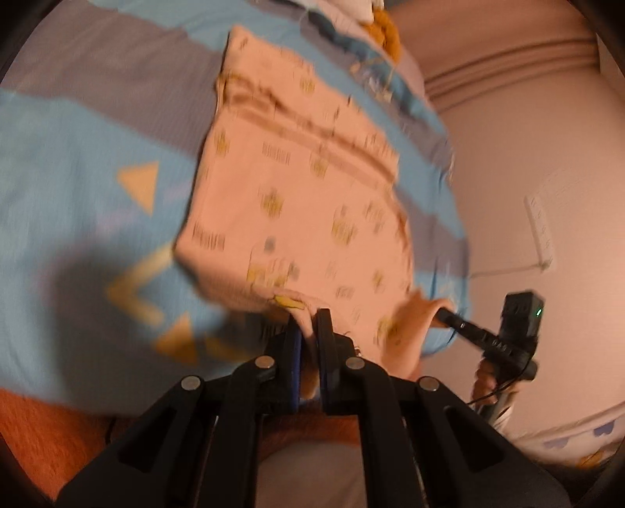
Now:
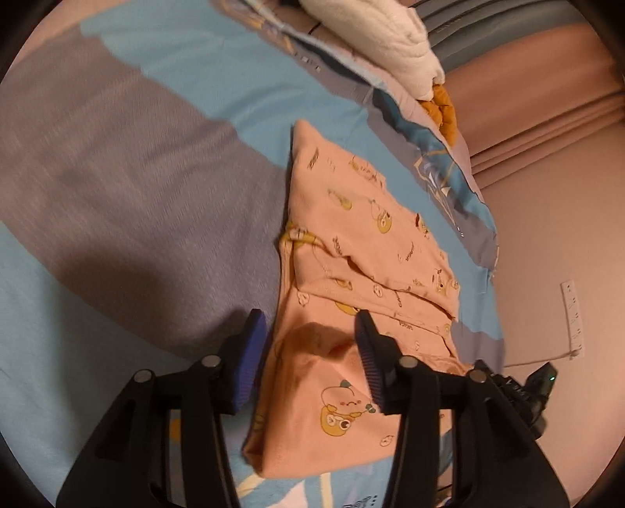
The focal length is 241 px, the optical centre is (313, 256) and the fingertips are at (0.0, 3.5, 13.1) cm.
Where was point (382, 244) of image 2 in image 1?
[307, 99]
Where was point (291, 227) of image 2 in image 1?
[224, 72]
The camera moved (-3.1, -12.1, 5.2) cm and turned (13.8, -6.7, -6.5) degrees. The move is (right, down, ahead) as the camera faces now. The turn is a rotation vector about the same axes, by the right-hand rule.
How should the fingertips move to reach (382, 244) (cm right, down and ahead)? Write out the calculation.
Same point in image 1: (307, 99)
Lens distortion: too large to triangulate
Depth by eye ≈ 26.1 cm
Right of the camera ≈ 7.7 cm
Down from the camera ≈ -1.3 cm
From the fingertips = (right, down, depth) - fingertips = (7.7, -1.3, 26.1) - (0.0, 3.5, 13.1) = (7.7, -4.8, 13.0) cm
Is that point where the fingertips would close? no
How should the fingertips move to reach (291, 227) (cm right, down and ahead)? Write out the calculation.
Same point in image 1: (224, 72)
Lens distortion: too large to triangulate
Depth by eye ≈ 16.9 cm
Right of the camera = (x - centre x) * depth / focal length = (291 - 313) * 16.9 / 241 = -1.5 cm
Down from the camera = (y - centre y) * depth / focal length = (227 - 256) * 16.9 / 241 = -2.0 cm
From the fingertips = (right, down, depth) - fingertips = (-1.5, -2.0, 16.9) - (0.0, 3.5, 13.1) = (-1.5, -5.5, 3.8) cm
Is that point where the fingertips would close? no
